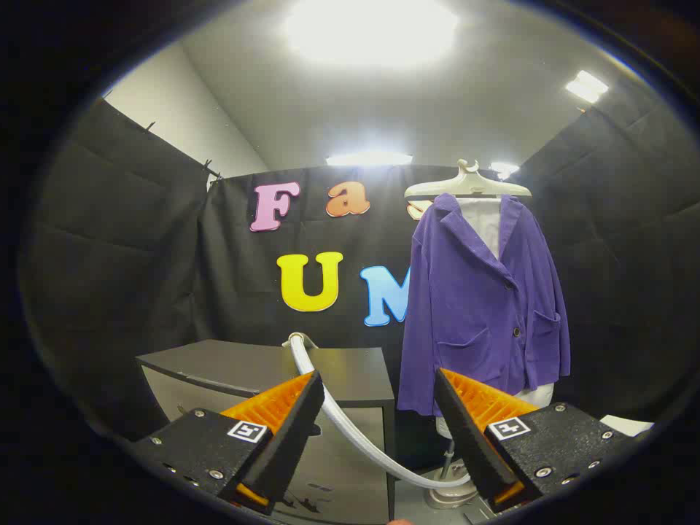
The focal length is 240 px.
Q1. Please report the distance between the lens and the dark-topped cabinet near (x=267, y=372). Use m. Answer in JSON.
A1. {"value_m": 0.397}

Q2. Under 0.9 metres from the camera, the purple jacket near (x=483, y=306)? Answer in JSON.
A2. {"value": true}

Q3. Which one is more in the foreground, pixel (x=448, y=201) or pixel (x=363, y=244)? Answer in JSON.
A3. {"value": "pixel (x=448, y=201)"}

